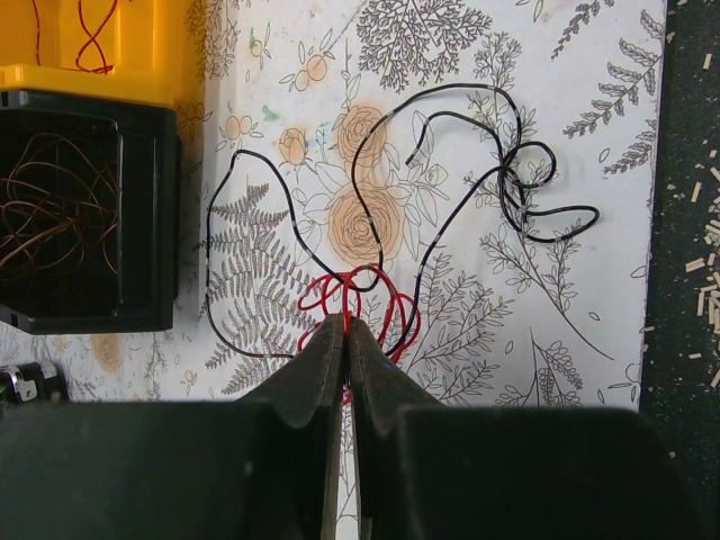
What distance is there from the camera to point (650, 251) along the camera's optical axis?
15.1 cm

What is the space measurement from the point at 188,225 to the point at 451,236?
16.5 cm

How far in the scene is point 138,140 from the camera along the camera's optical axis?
0.225m

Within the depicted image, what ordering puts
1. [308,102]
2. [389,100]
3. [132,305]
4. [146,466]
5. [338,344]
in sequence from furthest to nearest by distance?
1. [132,305]
2. [308,102]
3. [389,100]
4. [338,344]
5. [146,466]

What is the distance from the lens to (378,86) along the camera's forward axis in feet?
0.646

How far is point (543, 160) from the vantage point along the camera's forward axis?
0.165m

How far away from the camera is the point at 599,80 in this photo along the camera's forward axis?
0.153 m

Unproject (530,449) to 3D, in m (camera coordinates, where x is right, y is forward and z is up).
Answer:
(0.013, 0.032, -0.013)

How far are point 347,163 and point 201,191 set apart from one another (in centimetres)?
10.1

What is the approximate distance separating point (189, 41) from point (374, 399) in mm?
256

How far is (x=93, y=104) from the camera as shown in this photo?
0.215 metres

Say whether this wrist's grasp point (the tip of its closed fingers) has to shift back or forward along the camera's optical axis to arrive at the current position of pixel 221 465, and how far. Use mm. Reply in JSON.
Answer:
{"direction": "back", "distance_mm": 114}

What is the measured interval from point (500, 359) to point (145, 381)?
245mm

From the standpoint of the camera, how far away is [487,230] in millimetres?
178

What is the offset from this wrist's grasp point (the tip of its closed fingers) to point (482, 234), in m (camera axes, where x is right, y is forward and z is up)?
(0.055, 0.030, 0.034)

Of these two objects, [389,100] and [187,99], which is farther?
[187,99]

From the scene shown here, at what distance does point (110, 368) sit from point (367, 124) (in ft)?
0.873

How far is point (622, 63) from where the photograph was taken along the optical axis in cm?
15.0

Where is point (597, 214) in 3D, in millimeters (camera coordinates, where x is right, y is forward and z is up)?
(88, 157, 21)

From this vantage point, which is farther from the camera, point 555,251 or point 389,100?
point 389,100

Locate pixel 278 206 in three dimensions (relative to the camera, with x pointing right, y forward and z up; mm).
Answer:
(-38, 232, 35)

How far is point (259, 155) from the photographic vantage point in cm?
23.6

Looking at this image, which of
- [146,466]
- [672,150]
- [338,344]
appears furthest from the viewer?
[672,150]

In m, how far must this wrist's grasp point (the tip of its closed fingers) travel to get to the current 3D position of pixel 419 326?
0.058

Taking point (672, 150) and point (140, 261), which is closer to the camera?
point (672, 150)

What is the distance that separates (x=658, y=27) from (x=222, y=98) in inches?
7.96

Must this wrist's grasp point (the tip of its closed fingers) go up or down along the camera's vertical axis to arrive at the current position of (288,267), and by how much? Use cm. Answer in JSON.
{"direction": "up", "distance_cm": 2.2}
